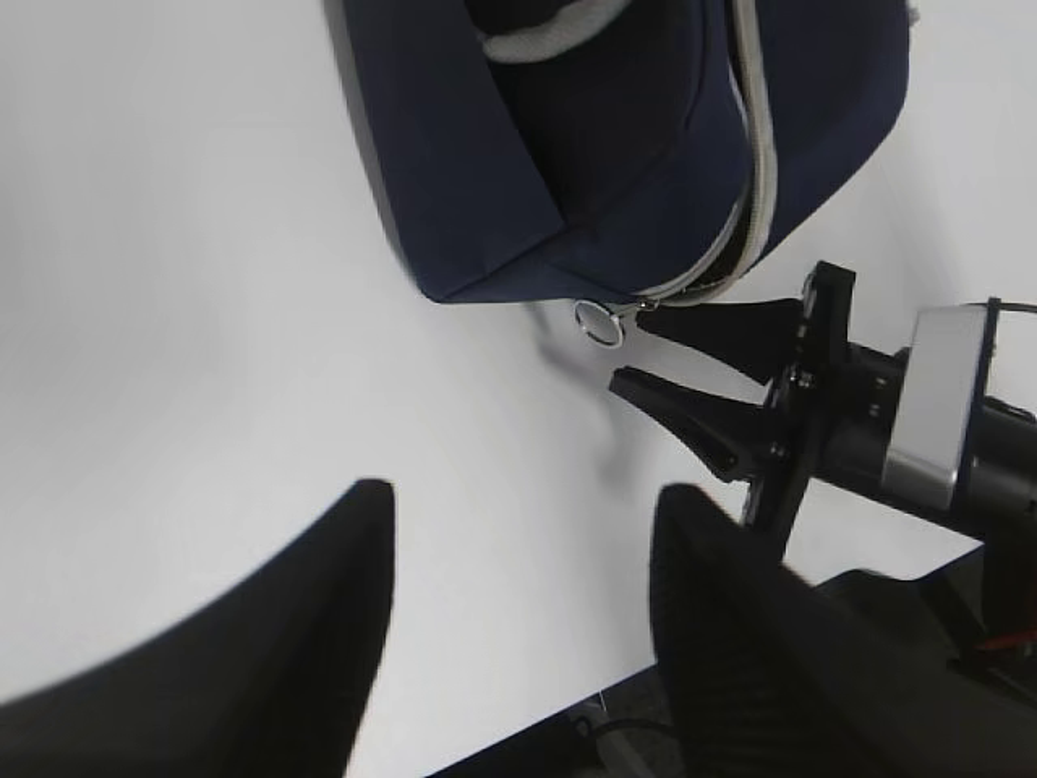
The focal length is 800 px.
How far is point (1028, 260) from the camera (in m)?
0.621
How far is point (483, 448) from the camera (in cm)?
41.1
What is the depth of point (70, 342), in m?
0.338
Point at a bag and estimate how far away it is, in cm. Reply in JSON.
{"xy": [610, 153], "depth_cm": 27.6}
